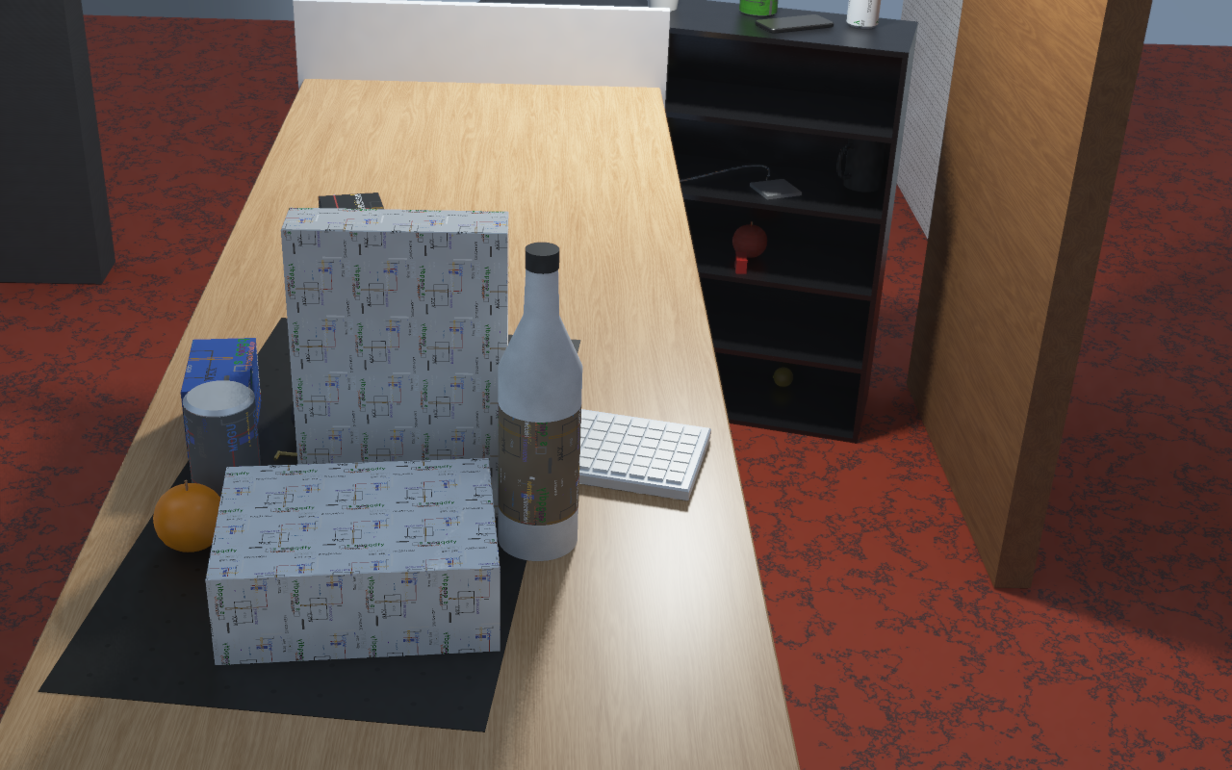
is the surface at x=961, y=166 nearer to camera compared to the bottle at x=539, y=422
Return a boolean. False
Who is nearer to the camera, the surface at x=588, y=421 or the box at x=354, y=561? The box at x=354, y=561.
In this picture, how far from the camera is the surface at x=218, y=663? 1.3 m.
